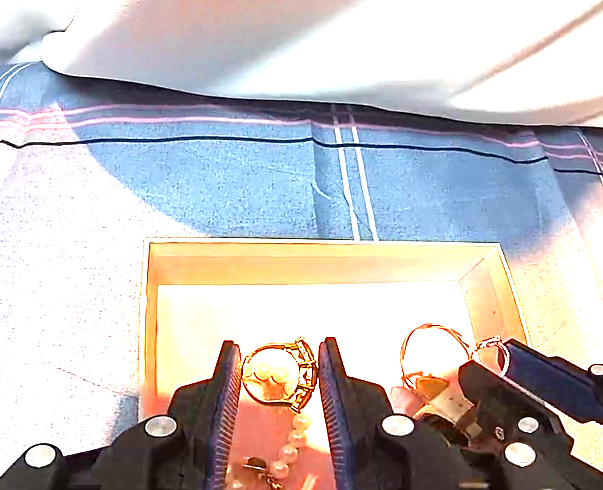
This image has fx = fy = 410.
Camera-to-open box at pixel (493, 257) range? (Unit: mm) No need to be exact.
228
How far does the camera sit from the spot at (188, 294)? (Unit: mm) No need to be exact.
220
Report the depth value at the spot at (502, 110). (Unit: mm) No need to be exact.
244
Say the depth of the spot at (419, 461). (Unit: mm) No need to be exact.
68
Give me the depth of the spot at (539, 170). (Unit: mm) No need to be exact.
329
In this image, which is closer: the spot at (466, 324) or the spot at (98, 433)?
spot at (98, 433)
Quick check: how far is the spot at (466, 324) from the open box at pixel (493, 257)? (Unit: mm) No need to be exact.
49
